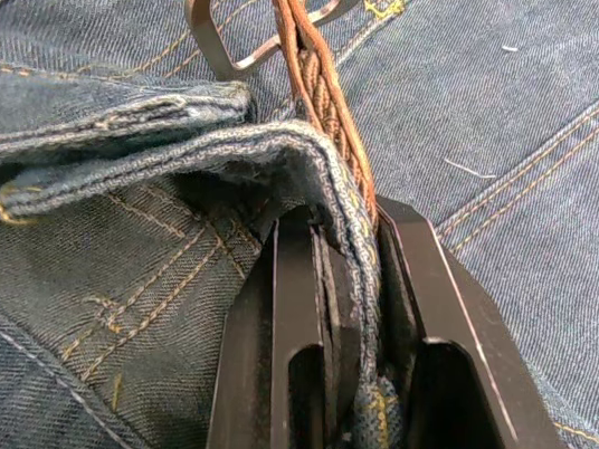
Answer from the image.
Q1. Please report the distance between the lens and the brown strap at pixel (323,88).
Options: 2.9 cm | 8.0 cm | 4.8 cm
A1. 8.0 cm

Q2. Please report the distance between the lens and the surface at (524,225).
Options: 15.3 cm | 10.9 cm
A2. 10.9 cm

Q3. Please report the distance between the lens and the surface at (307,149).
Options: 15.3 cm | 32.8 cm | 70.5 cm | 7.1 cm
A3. 7.1 cm

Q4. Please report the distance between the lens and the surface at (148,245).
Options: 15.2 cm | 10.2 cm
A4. 10.2 cm

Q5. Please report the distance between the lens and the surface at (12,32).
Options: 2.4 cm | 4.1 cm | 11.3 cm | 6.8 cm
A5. 11.3 cm

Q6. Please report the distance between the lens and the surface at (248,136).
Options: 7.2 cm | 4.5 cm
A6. 7.2 cm

